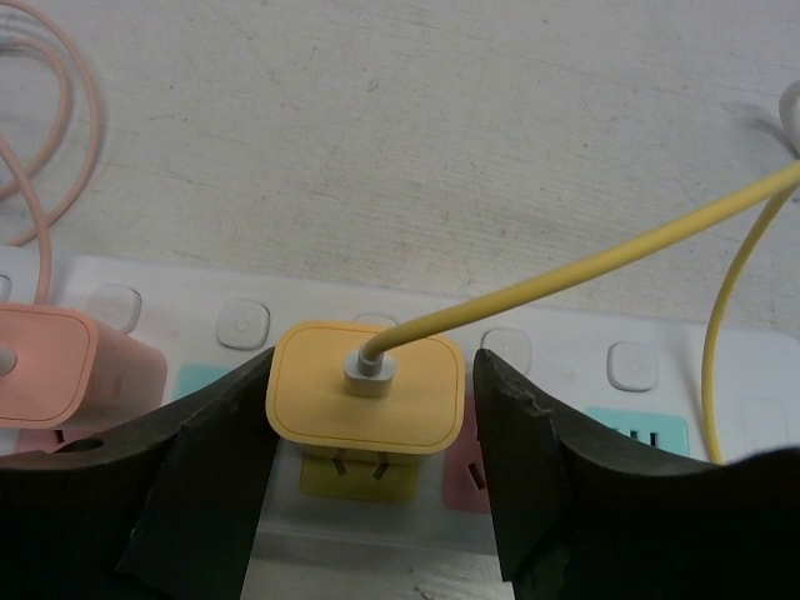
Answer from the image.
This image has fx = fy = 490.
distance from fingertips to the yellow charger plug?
about 0.045 m

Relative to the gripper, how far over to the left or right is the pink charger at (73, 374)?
0.067 m to the left

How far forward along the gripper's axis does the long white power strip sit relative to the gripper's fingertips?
about 0.006 m

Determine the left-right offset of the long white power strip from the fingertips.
0.063 m to the right

